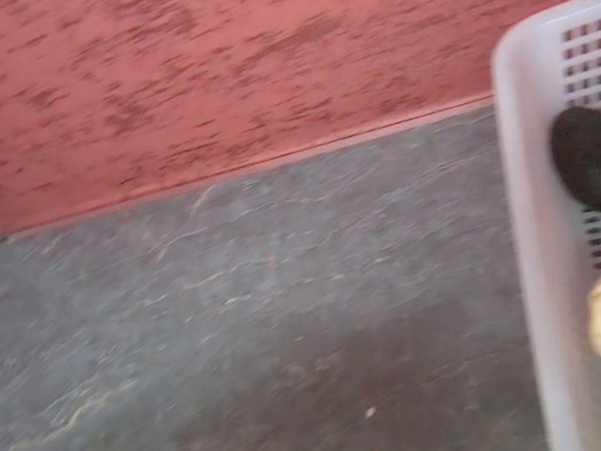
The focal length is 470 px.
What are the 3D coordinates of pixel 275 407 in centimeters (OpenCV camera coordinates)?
(-2.3, 15.6, 42.0)

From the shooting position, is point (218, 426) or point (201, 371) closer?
point (218, 426)

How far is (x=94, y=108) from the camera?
576 millimetres

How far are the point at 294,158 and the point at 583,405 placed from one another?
1.312 feet

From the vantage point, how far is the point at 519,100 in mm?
349

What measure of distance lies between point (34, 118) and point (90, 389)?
0.32 m

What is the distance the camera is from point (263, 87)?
1.734ft

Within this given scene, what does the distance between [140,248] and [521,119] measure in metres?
0.47

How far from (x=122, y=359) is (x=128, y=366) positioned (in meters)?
0.01

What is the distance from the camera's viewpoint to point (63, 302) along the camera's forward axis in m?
0.64

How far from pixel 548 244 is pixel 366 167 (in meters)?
0.25

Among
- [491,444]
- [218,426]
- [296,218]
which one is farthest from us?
[296,218]

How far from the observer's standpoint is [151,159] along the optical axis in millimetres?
644

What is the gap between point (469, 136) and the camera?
1.575 feet

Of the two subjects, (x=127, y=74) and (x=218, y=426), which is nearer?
(x=218, y=426)

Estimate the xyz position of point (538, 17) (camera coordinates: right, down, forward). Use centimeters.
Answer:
(18.0, -14.5, 37.3)

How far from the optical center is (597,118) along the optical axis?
14.33 inches

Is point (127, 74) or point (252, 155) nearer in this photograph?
point (127, 74)

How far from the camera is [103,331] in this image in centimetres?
57.5

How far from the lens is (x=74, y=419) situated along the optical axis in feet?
1.71

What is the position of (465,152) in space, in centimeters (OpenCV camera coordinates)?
(16.2, -6.5, 47.3)

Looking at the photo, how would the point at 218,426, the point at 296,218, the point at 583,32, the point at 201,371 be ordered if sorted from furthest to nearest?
the point at 296,218 → the point at 201,371 → the point at 218,426 → the point at 583,32

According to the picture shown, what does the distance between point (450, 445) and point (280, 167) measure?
1.156ft
